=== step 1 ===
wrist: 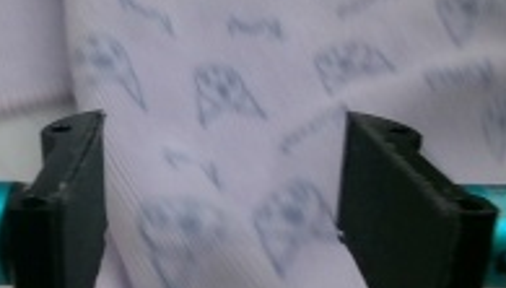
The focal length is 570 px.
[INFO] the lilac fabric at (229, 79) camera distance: 21.1 cm
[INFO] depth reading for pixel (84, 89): 17.3 cm
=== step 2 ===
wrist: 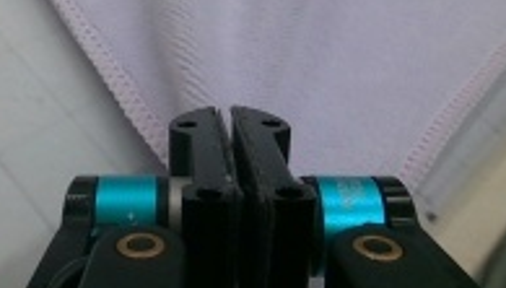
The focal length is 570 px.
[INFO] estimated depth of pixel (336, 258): 7.3 cm
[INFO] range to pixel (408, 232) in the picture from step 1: 8.5 cm
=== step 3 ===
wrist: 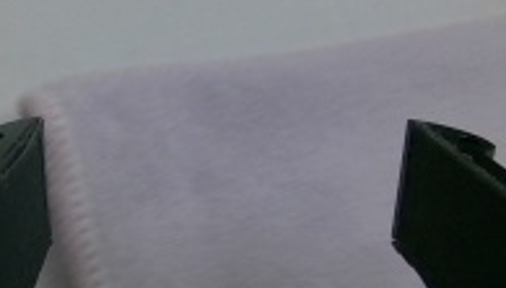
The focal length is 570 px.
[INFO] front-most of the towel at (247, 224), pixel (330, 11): The towel at (247, 224)
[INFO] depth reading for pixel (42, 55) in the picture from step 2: 13.8 cm
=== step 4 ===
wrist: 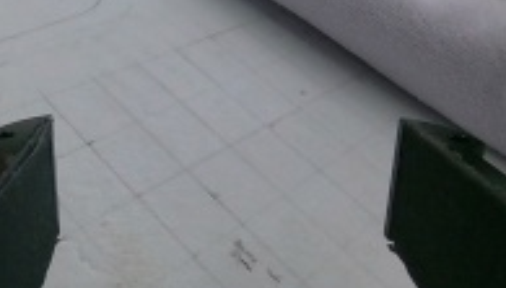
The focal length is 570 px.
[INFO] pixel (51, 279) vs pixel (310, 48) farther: Pixel (310, 48)
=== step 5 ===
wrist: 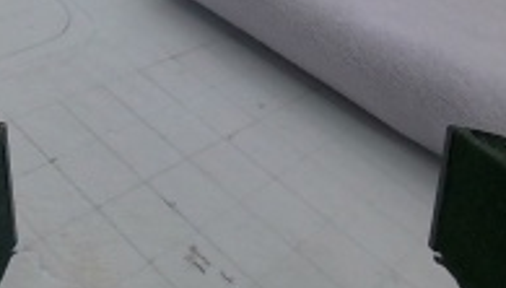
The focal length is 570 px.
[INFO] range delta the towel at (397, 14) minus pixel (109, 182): 7.2 cm
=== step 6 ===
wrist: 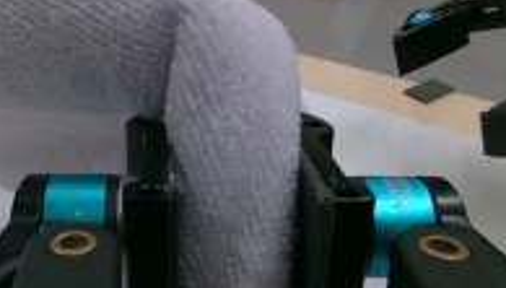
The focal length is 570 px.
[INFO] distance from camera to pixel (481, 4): 27.9 cm
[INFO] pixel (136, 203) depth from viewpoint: 7.5 cm
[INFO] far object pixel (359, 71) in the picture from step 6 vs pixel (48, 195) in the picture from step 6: Pixel (359, 71) in the picture from step 6
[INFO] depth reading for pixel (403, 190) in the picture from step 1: 8.7 cm
